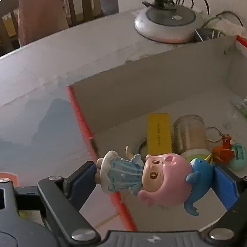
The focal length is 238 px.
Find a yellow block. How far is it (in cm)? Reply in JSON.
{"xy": [159, 131], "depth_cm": 28.8}
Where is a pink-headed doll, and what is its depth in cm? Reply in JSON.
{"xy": [152, 178], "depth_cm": 12.6}
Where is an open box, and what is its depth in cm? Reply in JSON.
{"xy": [231, 63], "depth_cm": 38.0}
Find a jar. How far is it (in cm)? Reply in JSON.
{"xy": [189, 131], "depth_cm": 29.9}
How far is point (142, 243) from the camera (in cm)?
5.7
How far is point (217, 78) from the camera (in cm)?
39.8
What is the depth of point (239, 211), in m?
0.07
